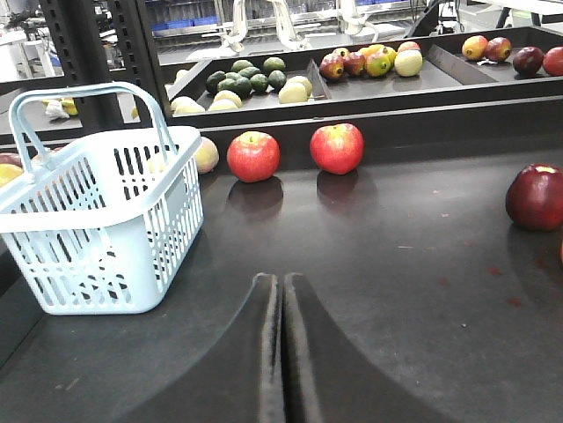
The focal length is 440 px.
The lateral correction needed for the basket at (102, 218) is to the left.
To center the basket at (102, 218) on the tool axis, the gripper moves 6.6 in to the left and 3.9 in down.
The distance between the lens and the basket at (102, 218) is 16.8 in.
